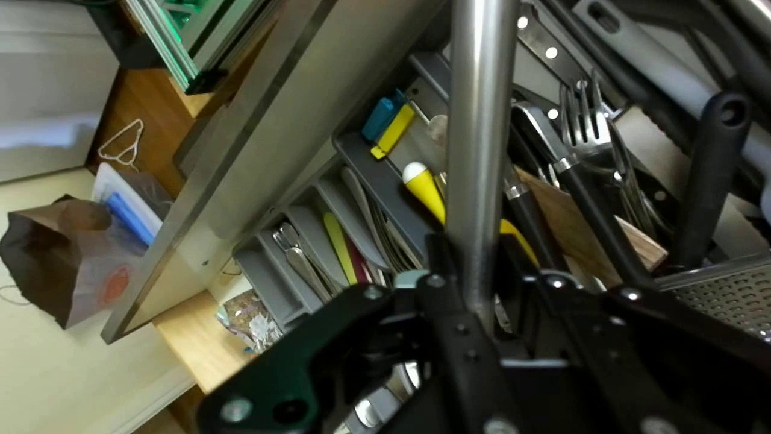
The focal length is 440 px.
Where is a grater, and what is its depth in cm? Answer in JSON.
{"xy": [724, 290], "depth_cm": 28.7}
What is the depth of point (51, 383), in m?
1.424
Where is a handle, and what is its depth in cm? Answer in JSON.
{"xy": [726, 116], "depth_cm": 28.4}
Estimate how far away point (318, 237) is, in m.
0.525
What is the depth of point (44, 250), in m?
1.654
